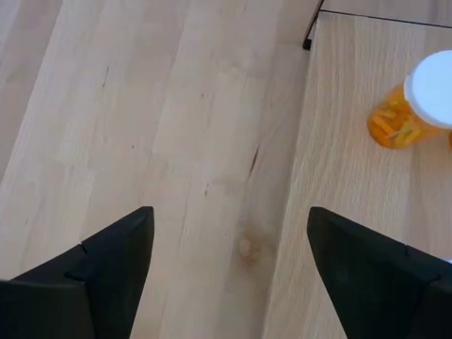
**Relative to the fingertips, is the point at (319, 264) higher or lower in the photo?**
Lower.

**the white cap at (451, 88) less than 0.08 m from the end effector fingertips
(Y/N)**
N.

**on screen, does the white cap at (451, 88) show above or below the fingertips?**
Above.

